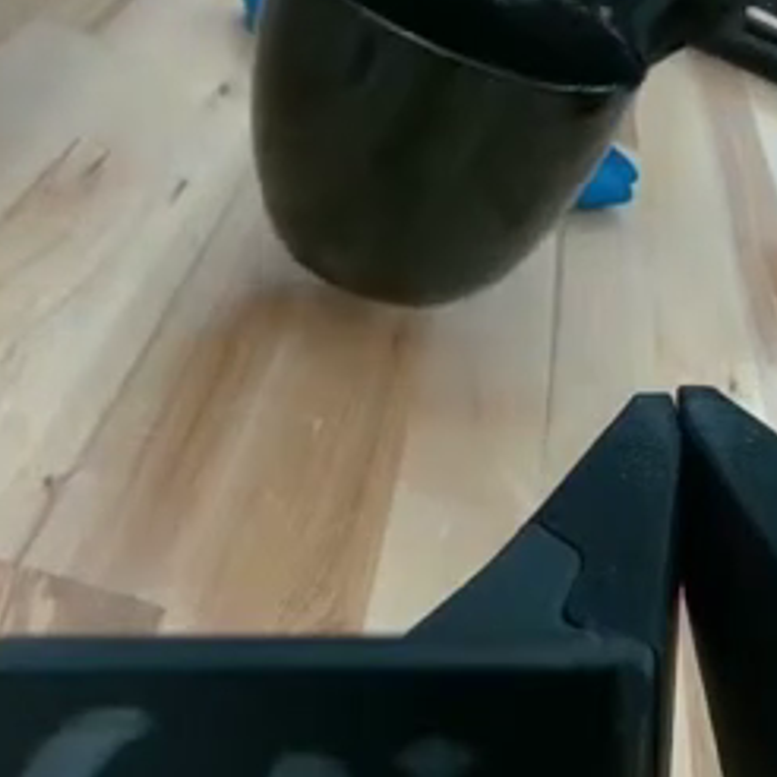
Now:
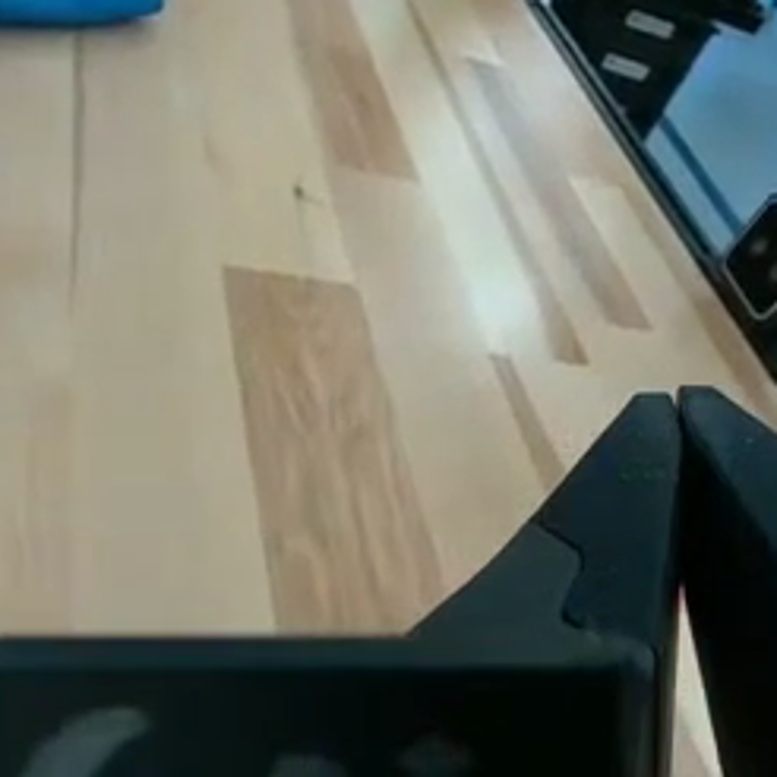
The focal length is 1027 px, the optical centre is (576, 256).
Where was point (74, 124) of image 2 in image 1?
[554, 298]
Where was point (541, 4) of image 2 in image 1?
out of view
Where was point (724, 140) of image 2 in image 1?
out of view
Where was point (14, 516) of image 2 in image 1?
hidden
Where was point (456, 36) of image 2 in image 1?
out of view
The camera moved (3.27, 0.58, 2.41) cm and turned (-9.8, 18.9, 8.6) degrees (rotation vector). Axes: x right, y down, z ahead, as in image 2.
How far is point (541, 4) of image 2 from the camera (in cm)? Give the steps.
In image 1: out of view, so can't triangulate
Depth ≈ 69.7 cm
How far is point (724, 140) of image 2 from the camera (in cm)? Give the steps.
In image 1: out of view, so can't triangulate
Depth ≈ 310.5 cm
